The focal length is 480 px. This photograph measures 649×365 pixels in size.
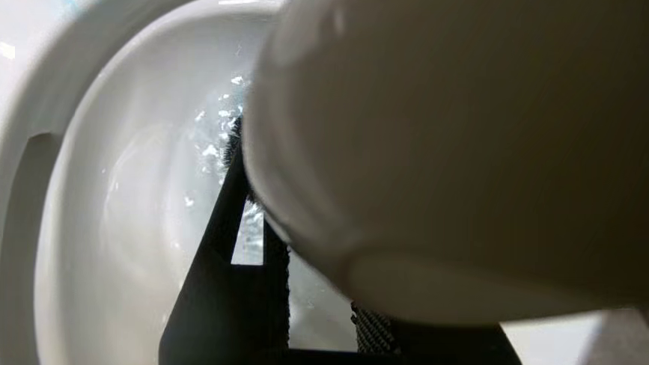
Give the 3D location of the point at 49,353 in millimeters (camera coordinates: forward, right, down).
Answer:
(307, -181, 113)

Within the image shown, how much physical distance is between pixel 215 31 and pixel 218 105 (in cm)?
8.0

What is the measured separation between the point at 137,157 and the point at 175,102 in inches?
2.01

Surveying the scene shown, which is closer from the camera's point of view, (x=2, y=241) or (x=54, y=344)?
(x=2, y=241)

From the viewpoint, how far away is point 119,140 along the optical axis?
1.105 ft

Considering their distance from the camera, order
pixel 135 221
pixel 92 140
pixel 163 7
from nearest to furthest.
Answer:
1. pixel 163 7
2. pixel 92 140
3. pixel 135 221

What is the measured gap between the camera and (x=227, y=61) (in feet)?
1.132

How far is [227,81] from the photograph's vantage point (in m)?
0.364

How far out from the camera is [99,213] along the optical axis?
13.53 inches

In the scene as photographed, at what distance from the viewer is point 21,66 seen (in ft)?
0.774

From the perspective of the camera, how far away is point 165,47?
0.310 meters

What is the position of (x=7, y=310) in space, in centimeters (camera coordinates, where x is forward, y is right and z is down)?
(27.7, -19.1, 7.8)

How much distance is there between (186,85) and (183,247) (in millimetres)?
134

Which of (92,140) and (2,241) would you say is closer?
(2,241)

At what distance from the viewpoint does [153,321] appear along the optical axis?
0.372 meters

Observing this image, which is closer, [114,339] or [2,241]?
[2,241]

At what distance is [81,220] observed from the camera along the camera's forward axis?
32.9 cm

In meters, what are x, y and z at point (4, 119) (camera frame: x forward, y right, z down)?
(0.240, -0.172, -0.034)

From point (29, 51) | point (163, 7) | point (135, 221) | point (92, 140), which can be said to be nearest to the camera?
point (29, 51)

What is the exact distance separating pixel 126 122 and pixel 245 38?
106mm

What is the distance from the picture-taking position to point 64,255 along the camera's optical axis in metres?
0.319

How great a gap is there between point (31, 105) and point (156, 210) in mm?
145

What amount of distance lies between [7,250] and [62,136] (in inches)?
3.01
